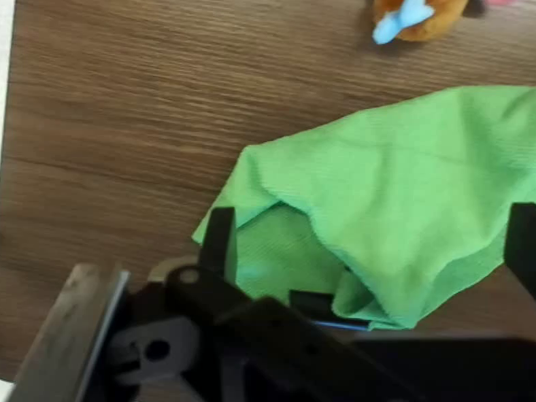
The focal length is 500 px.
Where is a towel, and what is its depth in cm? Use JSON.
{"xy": [398, 175], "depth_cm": 28.8}
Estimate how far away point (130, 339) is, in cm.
10.2
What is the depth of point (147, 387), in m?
0.33
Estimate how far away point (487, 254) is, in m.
0.29
